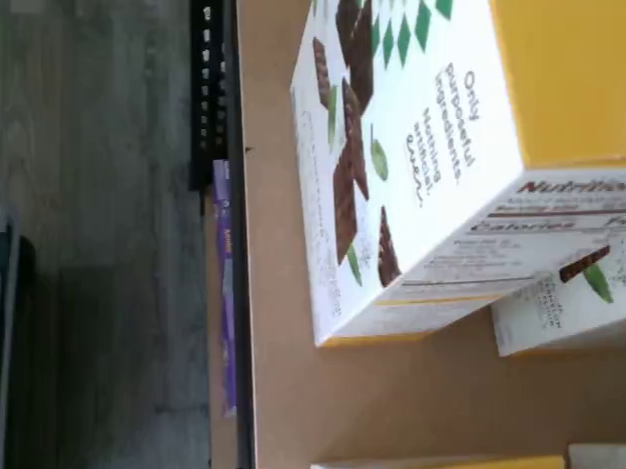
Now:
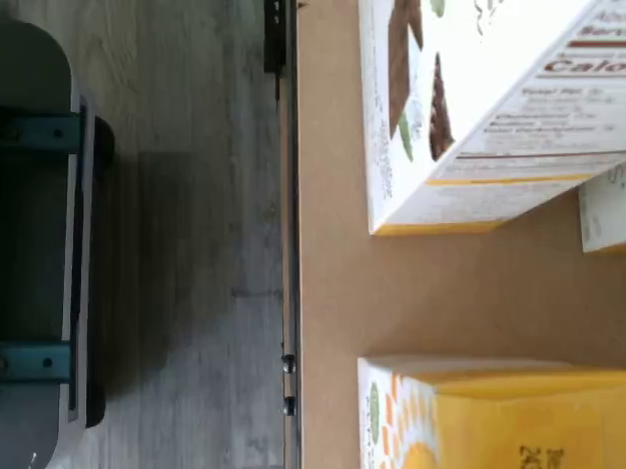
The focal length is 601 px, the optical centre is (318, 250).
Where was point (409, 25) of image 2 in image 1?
[354, 180]
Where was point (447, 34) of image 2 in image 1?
[391, 193]
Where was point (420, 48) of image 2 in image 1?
[366, 198]
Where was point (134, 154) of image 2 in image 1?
[55, 269]
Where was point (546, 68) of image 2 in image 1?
[472, 229]
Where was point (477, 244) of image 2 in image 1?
[410, 352]
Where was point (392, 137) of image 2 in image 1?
[339, 264]
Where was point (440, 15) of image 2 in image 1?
[384, 179]
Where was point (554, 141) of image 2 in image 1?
[475, 272]
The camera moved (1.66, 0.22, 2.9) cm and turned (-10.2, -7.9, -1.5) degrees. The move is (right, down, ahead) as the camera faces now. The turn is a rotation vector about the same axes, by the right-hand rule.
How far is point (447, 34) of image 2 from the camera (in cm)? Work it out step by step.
Match in image 1: (391, 193)
Lens distortion: small
With the camera's turn undone = (391, 193) rotated by (10.2, 7.9, 1.5) degrees = (484, 82)
Shift in y = 82 − 34 = 48 px
Pixels from centre = 82 − 250 = -168 px
Depth = (focal length × move down − pixels from centre × move ahead) / shift = (601 × 0.22 − (-168) × 2.9) / 48 = (132.22 − (-487.2)) / 48 = 619.42 / 48 = 12.9 cm
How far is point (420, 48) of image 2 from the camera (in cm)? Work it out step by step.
Match in image 1: (366, 198)
Lens distortion: small
With the camera's turn undone = (366, 198) rotated by (10.2, 7.9, 1.5) degrees = (457, 87)
Shift in y = 87 − 48 = 39 px
Pixels from centre = 87 − 250 = -163 px
Depth = (focal length × move down − pixels from centre × move ahead) / shift = (601 × 0.22 − (-163) × 2.9) / 39 = (132.22 − (-472.7)) / 39 = 604.92 / 39 = 15.5 cm
